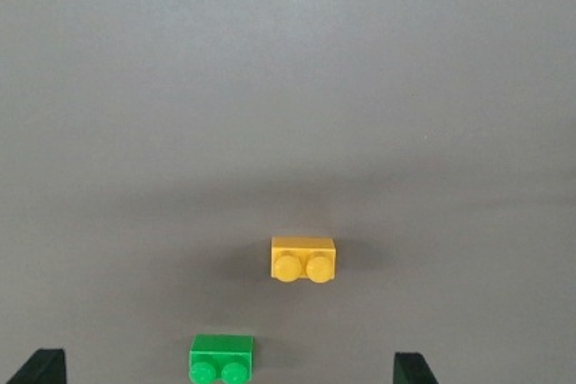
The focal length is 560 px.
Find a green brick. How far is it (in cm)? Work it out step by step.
Pixel: (220, 356)
Edges: (190, 359), (252, 362)
Apparent size = √((252 − 190)² + (362 − 359)²) = 62 px
True size ≈ 6.2 cm
Depth = focal length × true size ÷ apparent size = 560 × 6.2 ÷ 62 = 56.0 cm
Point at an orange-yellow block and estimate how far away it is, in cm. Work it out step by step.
Pixel: (299, 256)
Edges: (272, 259), (335, 259)
Apparent size = 335 − 272 = 63 px
True size ≈ 6.1 cm
Depth = focal length × true size ÷ apparent size = 560 × 6.1 ÷ 63 = 54.2 cm
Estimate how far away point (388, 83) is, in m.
0.545
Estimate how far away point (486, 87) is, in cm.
54.5
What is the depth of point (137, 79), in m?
0.548
